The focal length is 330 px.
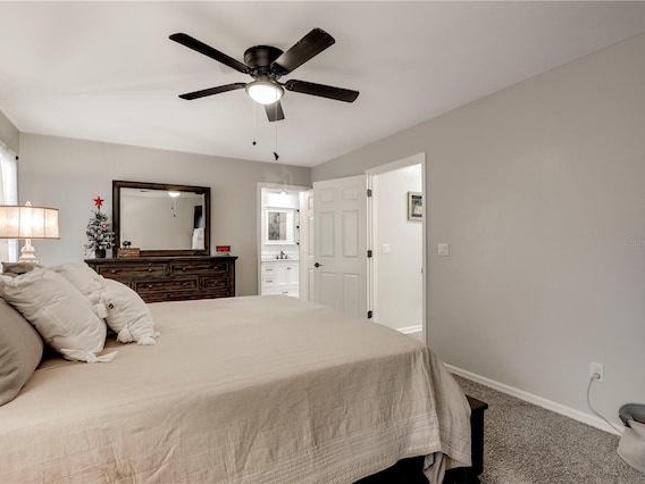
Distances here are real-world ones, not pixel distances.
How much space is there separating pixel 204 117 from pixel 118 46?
120 centimetres

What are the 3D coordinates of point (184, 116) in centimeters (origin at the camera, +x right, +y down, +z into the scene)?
(-135, -123, 318)

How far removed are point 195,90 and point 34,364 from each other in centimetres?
229

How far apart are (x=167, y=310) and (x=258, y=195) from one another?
9.49 ft

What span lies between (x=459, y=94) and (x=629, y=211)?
1.47 metres

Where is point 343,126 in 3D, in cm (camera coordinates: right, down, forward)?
(22, -124, 360)

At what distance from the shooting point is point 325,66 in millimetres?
2345

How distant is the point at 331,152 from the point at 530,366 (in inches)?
130

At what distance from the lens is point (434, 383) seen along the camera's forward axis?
5.12 feet

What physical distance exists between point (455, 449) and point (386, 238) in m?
2.98

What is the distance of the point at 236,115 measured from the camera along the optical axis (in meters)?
3.18

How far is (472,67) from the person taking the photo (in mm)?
2417

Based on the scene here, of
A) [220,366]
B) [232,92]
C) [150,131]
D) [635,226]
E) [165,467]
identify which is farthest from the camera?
[150,131]

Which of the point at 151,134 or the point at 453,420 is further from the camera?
the point at 151,134

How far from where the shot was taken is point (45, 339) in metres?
1.23

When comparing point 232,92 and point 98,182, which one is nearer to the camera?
point 232,92

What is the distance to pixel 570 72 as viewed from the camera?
2.39m

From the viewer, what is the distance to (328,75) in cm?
248

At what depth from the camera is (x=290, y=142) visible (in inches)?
161

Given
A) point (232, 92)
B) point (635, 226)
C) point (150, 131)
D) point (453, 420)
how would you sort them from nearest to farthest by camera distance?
point (453, 420) → point (635, 226) → point (232, 92) → point (150, 131)

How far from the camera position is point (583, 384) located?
232cm

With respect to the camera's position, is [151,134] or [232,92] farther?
[151,134]

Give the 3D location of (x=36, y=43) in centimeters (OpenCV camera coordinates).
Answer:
(-177, -123, 197)
